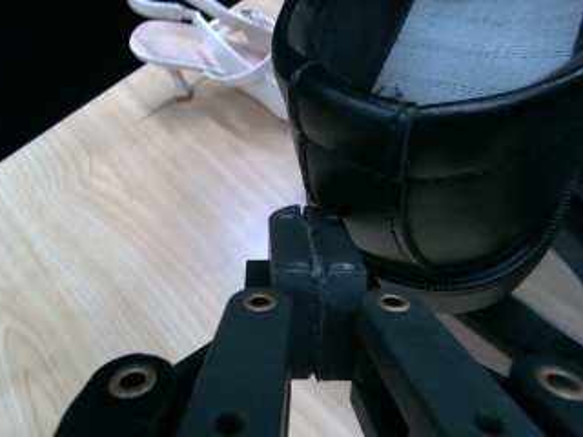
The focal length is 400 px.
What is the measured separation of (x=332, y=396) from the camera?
0.229m

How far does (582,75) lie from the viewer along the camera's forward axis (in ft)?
0.226

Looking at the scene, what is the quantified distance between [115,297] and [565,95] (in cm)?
28.2

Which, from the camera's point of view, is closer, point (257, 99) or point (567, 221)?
point (567, 221)

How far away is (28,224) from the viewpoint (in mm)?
323

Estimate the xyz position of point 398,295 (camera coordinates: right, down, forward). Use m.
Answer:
(0.020, 0.015, 0.076)

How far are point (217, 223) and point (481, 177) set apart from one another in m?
0.225

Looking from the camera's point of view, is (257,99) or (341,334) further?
(257,99)

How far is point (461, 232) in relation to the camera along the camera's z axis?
4.50 inches

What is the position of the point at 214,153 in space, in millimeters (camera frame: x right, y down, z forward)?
(-67, -56, 338)

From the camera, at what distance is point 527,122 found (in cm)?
7.2

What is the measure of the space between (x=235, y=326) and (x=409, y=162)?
0.146ft

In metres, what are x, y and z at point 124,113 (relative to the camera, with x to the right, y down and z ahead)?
(-0.165, -0.103, 0.381)

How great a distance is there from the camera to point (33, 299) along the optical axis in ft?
0.934

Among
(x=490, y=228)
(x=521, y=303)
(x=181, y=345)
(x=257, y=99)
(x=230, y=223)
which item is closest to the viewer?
(x=490, y=228)

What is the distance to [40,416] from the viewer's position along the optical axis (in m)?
0.240

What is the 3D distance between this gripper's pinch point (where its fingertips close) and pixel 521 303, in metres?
0.181

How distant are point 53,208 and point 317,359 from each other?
0.324 metres

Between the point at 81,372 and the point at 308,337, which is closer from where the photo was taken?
the point at 308,337

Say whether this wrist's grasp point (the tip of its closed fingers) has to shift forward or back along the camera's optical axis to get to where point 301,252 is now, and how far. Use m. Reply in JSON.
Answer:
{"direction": "back", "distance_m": 0.025}

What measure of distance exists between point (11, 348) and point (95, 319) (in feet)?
0.205

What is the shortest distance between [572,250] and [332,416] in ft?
0.481

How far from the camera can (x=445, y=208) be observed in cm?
11.0

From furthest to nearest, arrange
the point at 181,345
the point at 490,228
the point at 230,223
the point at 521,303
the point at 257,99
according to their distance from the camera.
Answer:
the point at 257,99, the point at 230,223, the point at 181,345, the point at 521,303, the point at 490,228

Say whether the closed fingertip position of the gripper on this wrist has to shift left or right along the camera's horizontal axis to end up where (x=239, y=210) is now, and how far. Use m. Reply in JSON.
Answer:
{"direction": "left", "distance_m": 0.043}

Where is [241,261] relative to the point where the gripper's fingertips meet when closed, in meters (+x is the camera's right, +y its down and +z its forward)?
(-0.039, 0.024, 0.168)

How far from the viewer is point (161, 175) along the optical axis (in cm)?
33.3
